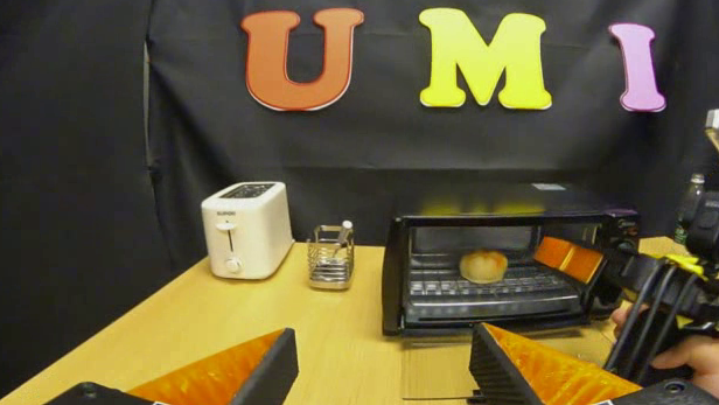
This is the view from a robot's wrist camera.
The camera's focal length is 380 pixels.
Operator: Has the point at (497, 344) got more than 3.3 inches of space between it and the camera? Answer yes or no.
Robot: Yes.
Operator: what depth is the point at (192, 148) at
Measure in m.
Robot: 0.906 metres.
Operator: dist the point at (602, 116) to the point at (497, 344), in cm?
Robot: 93.8 centimetres.
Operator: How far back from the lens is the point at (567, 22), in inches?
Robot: 30.0 inches.
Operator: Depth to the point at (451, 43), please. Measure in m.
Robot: 0.813 metres.
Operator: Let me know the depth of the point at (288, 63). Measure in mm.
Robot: 856 millimetres.
